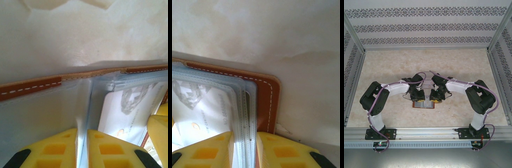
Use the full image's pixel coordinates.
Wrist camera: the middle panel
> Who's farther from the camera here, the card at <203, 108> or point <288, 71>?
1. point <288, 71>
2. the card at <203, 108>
2
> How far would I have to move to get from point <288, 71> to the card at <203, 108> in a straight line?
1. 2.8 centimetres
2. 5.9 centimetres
2
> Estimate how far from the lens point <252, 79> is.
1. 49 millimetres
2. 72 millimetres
2
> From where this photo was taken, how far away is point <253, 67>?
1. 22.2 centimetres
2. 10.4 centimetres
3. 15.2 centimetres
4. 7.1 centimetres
4
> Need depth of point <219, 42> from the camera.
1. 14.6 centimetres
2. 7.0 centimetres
2
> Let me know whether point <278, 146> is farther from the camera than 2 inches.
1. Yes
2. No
1
